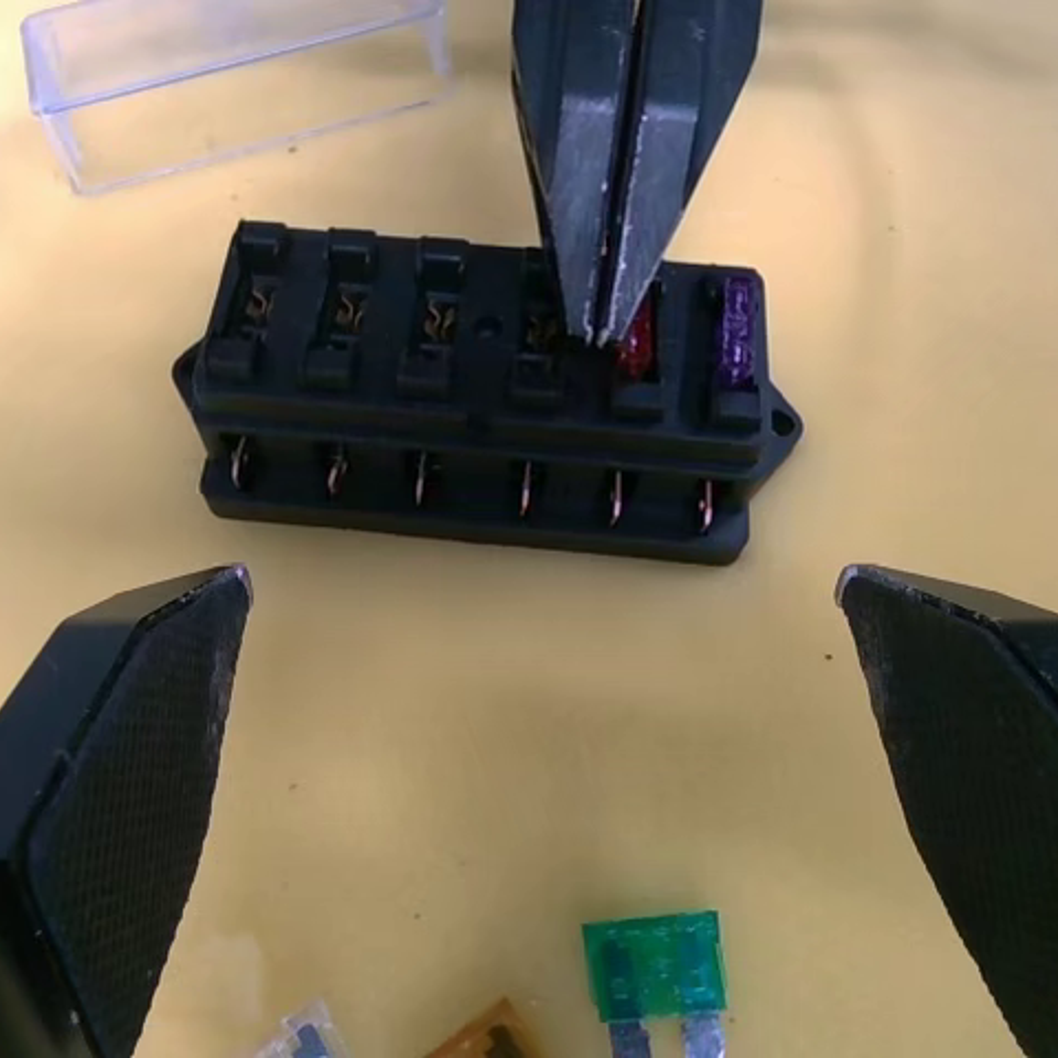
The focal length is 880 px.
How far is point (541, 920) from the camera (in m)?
0.12
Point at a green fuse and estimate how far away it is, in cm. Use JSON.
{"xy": [653, 968], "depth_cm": 10.9}
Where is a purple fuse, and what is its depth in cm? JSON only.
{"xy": [741, 292], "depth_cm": 13.0}
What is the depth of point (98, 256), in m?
0.17
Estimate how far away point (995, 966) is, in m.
0.07
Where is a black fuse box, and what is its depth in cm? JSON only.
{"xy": [380, 384], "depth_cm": 12.7}
